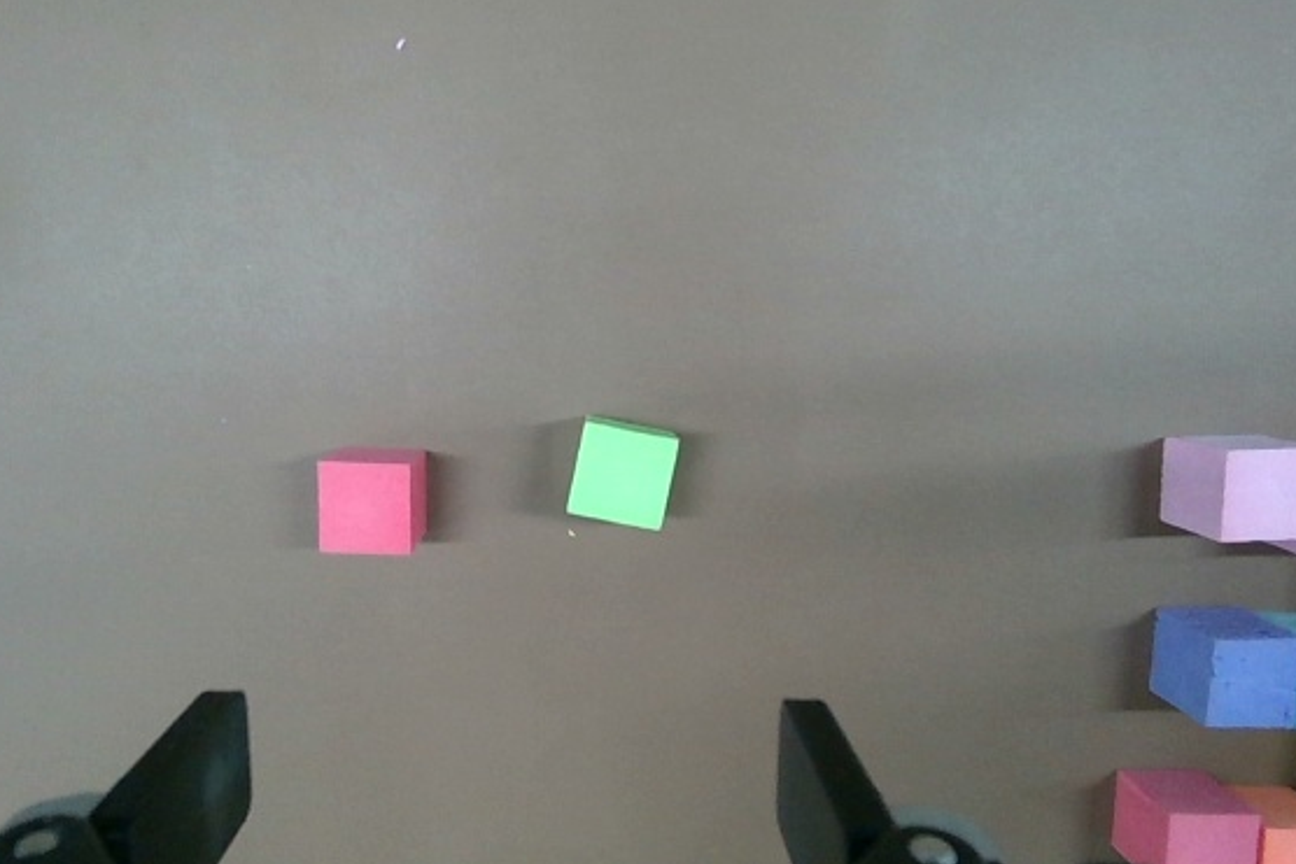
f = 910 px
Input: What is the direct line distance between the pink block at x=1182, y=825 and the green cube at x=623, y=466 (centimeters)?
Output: 44.1
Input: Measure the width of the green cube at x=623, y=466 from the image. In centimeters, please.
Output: 5.8
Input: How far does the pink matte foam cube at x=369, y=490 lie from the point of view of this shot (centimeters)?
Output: 57.0
